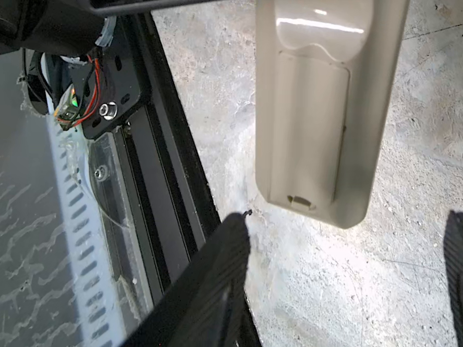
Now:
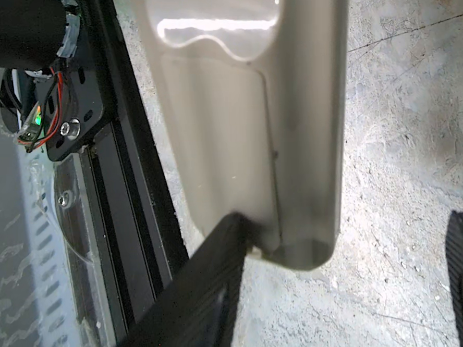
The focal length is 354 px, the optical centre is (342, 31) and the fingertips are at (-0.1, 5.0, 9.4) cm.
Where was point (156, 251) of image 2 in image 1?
[190, 216]
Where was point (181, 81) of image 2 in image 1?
[290, 73]
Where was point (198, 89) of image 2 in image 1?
[300, 80]
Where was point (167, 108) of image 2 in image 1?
[270, 93]
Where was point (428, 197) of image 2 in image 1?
[430, 167]
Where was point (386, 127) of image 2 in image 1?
[396, 112]
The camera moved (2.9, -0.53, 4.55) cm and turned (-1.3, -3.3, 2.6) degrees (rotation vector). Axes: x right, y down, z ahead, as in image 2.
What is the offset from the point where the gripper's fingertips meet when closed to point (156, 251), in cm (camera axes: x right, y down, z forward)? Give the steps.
Same point in image 1: (190, 216)
Lens distortion: small
With the camera's turn undone = (190, 216) rotated by (1.3, 3.3, -2.6) degrees = (223, 208)
Parallax in x = 223 - 156 = 67 px
Pixels from centre = 223 - 342 = -119 px
Depth = (focal length × move right - pixels from centre × move ahead) / parallax = (354 × 2.9 - (-119) × 4.55) / 67 = (1026.6 - (-541.45)) / 67 = 1568.05 / 67 = 23.4 cm
Right of the camera ≈ -12.5 cm
Down from the camera ≈ 13.7 cm
From the fingertips = (right, down, depth) - fingertips = (-12.5, 13.7, 23.4) - (-0.1, 5.0, 9.4) = (-12.4, 8.7, 14.0) cm
Between the fingers? no
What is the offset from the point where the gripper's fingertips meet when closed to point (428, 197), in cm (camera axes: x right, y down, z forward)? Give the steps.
Same point in image 1: (430, 167)
Lens distortion: small
With the camera's turn undone = (430, 167) rotated by (1.3, 3.3, -2.6) degrees = (457, 155)
Parallax in y = 155 - 197 = -42 px
Pixels from centre = 155 - 31 = 124 px
Depth = (focal length × move down - pixels from centre × move ahead) / parallax = (354 × (-0.53) - 124 × 4.55) / (-42) = (-187.62 - 564.2) / (-42) = -751.82 / (-42) = 17.9 cm
Right of the camera ≈ 4.3 cm
Down from the camera ≈ 7.9 cm
From the fingertips = (right, down, depth) - fingertips = (4.3, 7.9, 17.9) - (-0.1, 5.0, 9.4) = (4.4, 2.9, 8.5) cm
Between the fingers? no
